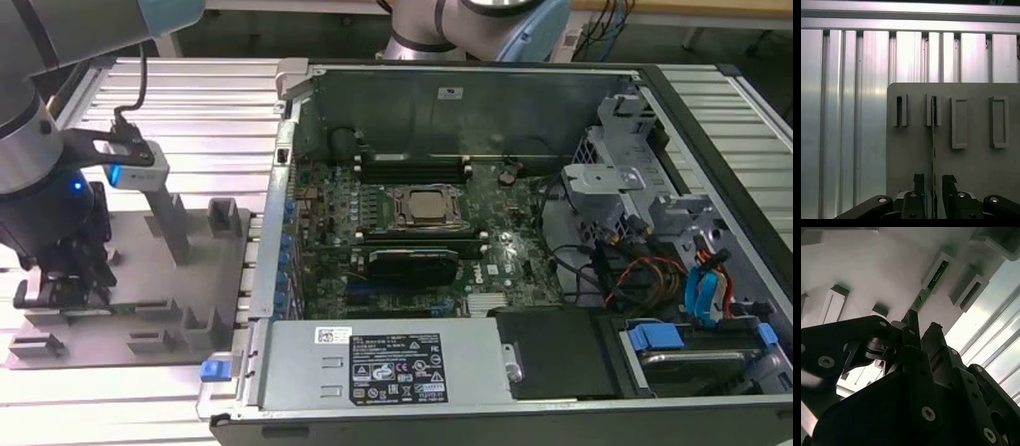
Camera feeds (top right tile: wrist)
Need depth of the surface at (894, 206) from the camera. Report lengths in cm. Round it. roughly 11 centimetres
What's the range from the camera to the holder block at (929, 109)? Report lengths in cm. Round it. roughly 20 centimetres
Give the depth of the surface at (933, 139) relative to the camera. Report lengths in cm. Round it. roughly 20 centimetres
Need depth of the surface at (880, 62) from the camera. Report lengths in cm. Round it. roughly 22 centimetres
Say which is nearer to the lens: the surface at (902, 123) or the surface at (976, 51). the surface at (902, 123)
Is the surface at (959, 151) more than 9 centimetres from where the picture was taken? yep
